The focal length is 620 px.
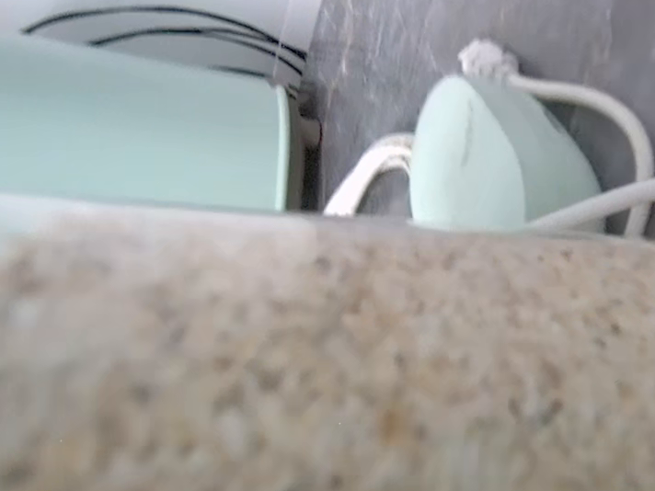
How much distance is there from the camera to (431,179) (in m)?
0.16

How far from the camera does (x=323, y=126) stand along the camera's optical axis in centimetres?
41.5

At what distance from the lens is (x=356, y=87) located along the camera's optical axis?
35.9cm

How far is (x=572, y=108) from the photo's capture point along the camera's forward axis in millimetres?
153

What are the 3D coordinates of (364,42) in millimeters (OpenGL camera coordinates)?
(23, 105, -356)

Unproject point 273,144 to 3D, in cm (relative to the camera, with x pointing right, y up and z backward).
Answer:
(-2.4, 5.1, -36.5)

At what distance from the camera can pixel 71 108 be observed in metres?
0.36

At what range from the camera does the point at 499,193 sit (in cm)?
13.4

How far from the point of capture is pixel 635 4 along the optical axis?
13.7 cm

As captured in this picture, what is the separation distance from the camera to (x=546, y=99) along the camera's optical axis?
16.0cm

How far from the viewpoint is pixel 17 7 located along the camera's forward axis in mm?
473

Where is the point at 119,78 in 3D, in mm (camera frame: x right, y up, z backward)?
(-98, 79, -369)

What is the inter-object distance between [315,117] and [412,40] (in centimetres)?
16.1
